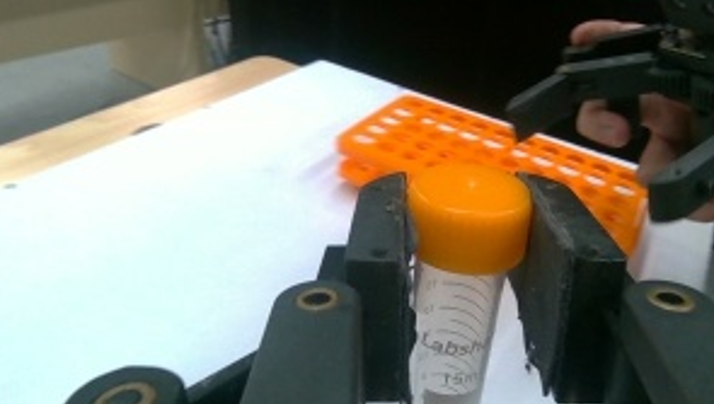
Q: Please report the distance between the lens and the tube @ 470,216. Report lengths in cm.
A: 9.2
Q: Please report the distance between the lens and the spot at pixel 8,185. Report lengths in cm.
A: 47.3
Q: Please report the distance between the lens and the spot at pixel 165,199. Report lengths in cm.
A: 43.7
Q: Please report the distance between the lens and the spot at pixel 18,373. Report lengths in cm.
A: 29.8
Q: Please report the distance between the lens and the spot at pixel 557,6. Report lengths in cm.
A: 102.7
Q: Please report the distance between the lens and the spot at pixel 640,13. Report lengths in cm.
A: 92.7
